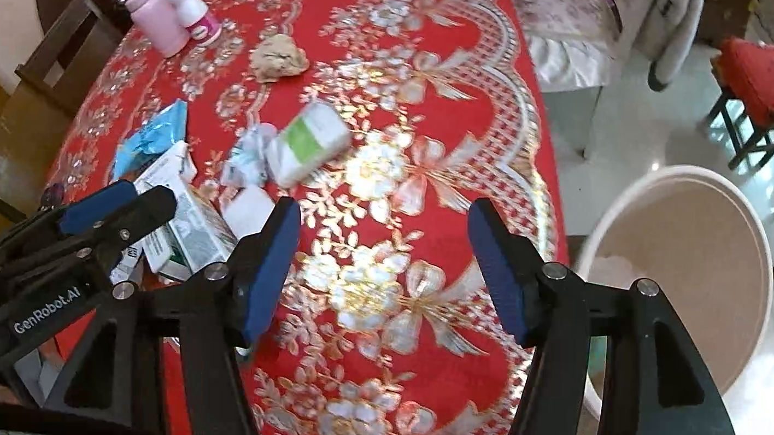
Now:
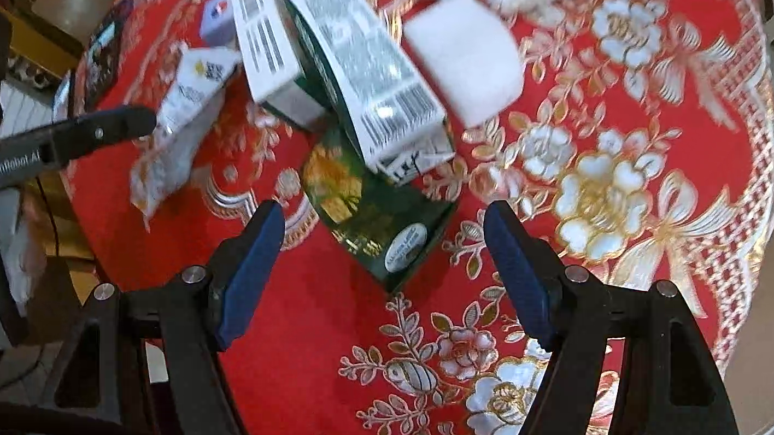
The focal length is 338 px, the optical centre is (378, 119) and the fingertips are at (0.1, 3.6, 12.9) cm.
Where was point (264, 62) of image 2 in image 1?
[153, 248]
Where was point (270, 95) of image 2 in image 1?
[160, 268]
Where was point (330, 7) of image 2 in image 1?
[179, 213]
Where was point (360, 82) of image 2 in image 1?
[196, 258]
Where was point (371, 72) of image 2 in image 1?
[200, 251]
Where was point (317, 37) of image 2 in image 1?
[174, 233]
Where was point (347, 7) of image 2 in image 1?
[187, 213]
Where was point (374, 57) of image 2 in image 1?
[201, 242]
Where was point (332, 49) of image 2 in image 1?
[181, 240]
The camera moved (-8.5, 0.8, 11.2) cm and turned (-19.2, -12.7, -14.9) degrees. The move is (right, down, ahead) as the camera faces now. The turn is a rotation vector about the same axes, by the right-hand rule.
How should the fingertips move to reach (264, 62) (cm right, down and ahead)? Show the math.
In image 1: (153, 248)
Lens distortion: too large to triangulate
Depth ≈ 15.3 cm
Right of the camera ≈ -5.5 cm
Down from the camera ≈ -2.7 cm
From the fingertips = (right, down, depth) - fingertips = (-5.5, -2.7, 15.3) - (0.1, 3.6, 12.9) = (-5.6, -6.3, 2.4) cm
Between the fingers? no
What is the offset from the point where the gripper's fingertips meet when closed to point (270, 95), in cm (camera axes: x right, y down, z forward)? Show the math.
In image 1: (160, 268)
Lens distortion: too large to triangulate
Depth ≈ 14.6 cm
Right of the camera = (x - centre x) × depth / focal length = (270 - 378) × 14.6 / 338 = -4.7 cm
Down from the camera = (y - centre y) × depth / focal length = (95 - 119) × 14.6 / 338 = -1.0 cm
From the fingertips = (right, down, depth) - fingertips = (-4.7, -1.0, 14.6) - (0.1, 3.6, 12.9) = (-4.8, -4.6, 1.7) cm
Between the fingers? no
